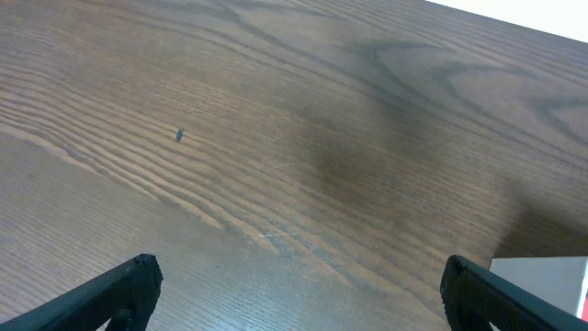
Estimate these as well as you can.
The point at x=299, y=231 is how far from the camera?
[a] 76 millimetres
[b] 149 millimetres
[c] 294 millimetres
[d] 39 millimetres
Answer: c
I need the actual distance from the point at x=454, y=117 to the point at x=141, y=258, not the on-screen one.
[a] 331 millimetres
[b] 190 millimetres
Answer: a
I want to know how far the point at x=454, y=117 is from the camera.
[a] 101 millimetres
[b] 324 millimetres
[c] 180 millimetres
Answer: b
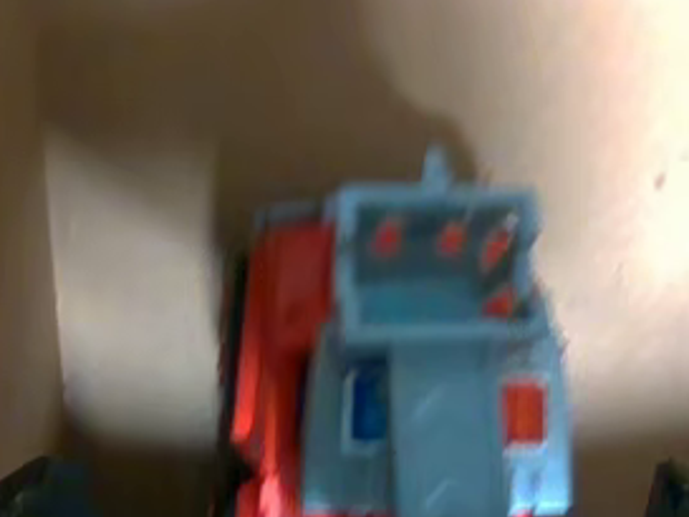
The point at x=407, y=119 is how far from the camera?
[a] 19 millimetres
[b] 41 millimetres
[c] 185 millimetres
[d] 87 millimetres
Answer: c
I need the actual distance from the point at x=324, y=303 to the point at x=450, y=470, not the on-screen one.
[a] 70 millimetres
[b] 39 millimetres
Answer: b
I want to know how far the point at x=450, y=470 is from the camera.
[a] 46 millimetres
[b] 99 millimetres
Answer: b
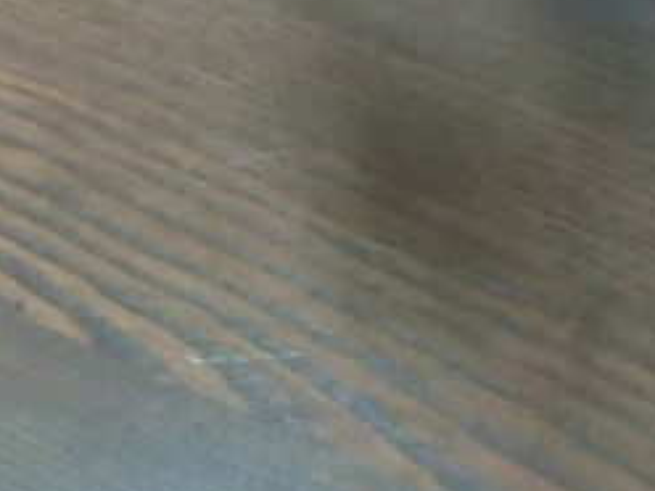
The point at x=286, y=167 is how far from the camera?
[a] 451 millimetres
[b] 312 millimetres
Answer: b
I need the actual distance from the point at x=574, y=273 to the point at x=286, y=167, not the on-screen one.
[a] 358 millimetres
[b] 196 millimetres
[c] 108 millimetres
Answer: c
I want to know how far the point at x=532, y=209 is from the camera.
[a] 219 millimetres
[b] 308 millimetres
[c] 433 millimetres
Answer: b
